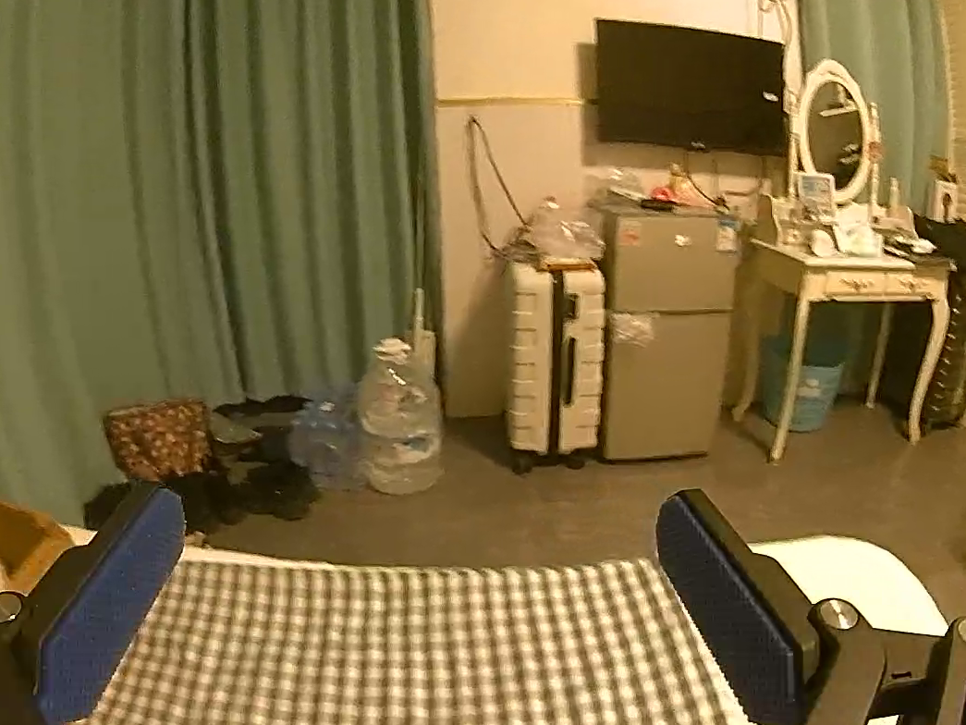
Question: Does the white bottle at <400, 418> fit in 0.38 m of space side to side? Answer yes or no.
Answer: yes

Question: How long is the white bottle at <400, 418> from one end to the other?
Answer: around 0.47 m

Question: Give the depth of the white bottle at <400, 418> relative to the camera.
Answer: around 1.60 m

